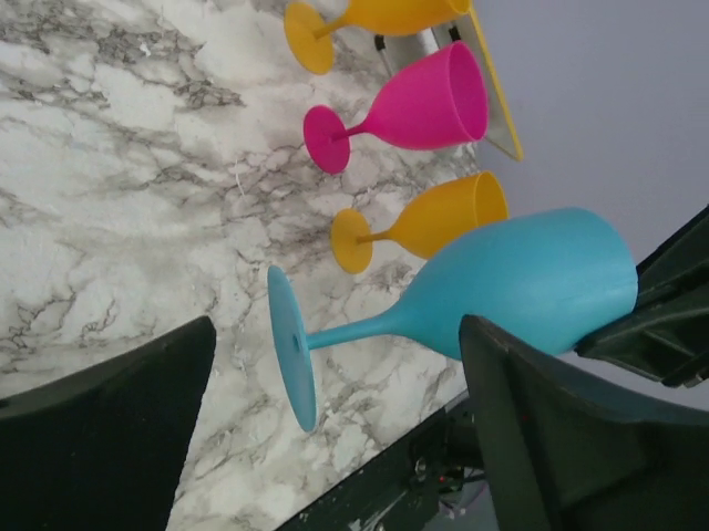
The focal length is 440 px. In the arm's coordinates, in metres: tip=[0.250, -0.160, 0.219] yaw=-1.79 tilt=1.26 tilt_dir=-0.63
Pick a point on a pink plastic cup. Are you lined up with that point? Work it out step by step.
Pink plastic cup: at (432, 107)
Spot straight below the gripper: (90, 337)
Gap right in the image ~ 0.182 m
Gap up in the image ~ 0.189 m
Image right, in the arm's axes = (cos(yaw), sin(yaw)) = (cos(-1.79), sin(-1.79)) = (-0.217, -0.976)
Image up, in the arm's axes = (-sin(yaw), cos(yaw)) = (0.976, -0.217)
Move = gap right * image right + gap up * image up = 0.182 * (-0.217, -0.976) + 0.189 * (0.976, -0.217) = (0.145, -0.219) m
Target = tip + move = (0.250, -0.160) + (0.145, -0.219) = (0.395, -0.379) m
Length of the move = sqrt(0.145**2 + (-0.219)**2) = 0.263 m
Lined up (within 0.02 m)? 0.263 >= 0.02, so no
